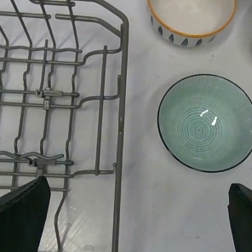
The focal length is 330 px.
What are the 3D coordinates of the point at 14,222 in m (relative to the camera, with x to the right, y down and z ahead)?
(-0.038, 0.033, 0.116)

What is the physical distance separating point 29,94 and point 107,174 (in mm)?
138

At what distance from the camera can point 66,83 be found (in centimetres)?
43.0

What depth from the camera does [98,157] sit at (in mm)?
397

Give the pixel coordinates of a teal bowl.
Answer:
[208,123]

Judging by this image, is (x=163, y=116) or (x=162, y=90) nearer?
(x=163, y=116)

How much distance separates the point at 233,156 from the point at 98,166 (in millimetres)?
156

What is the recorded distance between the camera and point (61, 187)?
38.7 centimetres

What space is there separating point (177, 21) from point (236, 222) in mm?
380

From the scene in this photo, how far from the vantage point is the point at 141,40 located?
17.89 inches

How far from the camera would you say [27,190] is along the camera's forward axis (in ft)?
0.43

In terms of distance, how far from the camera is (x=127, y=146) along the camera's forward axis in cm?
40.7

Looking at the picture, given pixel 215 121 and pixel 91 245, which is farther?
pixel 215 121

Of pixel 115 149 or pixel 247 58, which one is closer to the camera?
pixel 115 149

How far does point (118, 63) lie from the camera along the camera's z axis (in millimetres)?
443

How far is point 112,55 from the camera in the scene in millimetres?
447

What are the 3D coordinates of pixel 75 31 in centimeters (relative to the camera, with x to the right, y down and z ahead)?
(-6.0, -11.2, 41.3)

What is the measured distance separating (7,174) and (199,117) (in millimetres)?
234
